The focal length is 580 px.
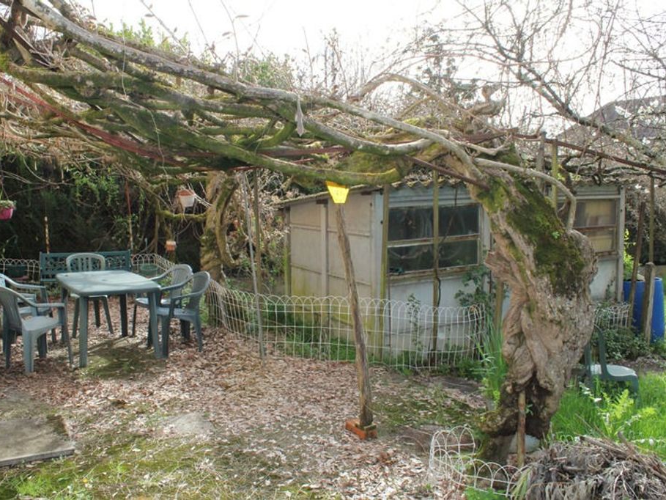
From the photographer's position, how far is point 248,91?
3.24 metres

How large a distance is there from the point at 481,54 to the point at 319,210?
4284 millimetres

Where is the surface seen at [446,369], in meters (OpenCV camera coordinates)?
(1.31, 1.39, 6.77)

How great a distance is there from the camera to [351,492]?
12.2 feet

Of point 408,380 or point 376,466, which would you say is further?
point 408,380

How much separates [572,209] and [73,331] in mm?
6229

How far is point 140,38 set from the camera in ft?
27.7

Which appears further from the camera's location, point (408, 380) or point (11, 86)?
point (408, 380)

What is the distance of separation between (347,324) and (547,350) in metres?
3.84

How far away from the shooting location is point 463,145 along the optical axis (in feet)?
13.2

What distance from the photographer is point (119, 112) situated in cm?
333

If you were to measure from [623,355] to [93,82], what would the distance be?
24.1 ft

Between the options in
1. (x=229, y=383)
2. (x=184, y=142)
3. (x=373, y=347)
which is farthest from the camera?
(x=373, y=347)

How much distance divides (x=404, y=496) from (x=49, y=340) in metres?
5.40

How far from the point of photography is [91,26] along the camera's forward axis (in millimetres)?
3331

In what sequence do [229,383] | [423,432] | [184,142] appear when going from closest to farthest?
[184,142]
[423,432]
[229,383]

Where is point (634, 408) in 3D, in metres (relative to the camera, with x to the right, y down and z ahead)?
(2.58, 1.35, 5.02)

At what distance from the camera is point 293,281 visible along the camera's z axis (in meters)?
9.25

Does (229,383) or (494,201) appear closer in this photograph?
(494,201)

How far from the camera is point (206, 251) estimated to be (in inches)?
333

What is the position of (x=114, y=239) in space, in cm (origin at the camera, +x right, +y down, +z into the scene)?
(-429, -21, 1136)

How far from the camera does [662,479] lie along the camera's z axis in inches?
119

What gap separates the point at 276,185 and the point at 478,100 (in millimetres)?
5043
